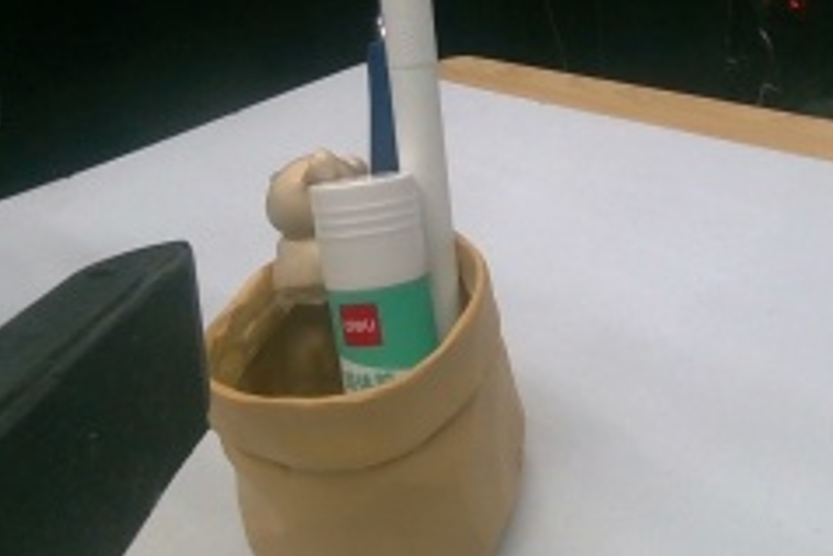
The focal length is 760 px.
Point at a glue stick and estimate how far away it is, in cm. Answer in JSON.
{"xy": [365, 211], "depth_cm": 17.8}
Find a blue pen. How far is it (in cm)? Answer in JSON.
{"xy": [383, 113], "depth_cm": 20.2}
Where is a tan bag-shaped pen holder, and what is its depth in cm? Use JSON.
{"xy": [376, 470], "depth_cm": 16.5}
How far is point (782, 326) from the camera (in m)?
0.279
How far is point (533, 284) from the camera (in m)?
0.323
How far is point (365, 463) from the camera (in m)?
0.163
